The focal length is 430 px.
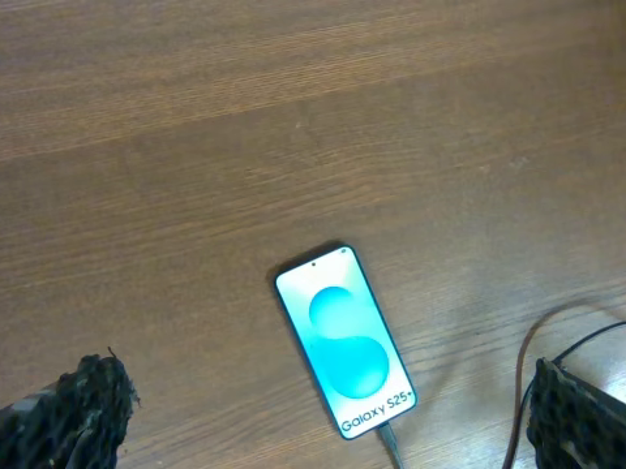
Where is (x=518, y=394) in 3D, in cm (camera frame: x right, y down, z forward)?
(19.8, 15.4, 39.5)

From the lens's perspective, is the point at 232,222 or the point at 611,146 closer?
the point at 232,222

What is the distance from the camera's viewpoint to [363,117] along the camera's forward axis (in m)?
0.389

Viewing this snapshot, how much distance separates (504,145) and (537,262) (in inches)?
4.75

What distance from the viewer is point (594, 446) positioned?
0.073 m

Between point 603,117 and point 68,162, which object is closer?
point 68,162

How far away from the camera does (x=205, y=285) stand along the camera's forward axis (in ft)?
1.189

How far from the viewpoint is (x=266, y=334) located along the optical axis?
0.366m

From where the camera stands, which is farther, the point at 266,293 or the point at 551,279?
the point at 551,279

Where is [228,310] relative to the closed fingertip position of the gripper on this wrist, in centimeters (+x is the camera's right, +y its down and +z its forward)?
(-7.6, 3.1, 26.8)

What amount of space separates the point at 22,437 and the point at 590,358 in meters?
0.478

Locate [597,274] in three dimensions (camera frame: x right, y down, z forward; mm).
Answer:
(291, 41, 412)

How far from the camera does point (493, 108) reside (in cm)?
40.7

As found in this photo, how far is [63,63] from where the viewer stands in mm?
358

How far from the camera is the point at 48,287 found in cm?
34.7

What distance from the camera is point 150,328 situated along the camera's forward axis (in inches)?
13.97

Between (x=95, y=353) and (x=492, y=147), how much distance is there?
397 millimetres

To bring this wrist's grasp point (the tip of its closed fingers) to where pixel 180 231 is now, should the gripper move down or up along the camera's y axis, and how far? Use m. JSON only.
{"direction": "up", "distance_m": 0.037}

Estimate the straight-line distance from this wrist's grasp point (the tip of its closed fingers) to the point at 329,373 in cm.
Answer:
28.2

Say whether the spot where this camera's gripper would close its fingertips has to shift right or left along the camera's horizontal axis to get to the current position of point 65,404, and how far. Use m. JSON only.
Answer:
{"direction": "left", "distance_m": 0.048}

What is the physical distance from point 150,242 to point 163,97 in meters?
0.124

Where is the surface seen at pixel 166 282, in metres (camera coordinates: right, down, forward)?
(-0.121, 0.039, 0.358)

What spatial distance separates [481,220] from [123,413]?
36.9cm

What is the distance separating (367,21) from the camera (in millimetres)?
395

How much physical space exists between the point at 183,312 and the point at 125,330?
47mm
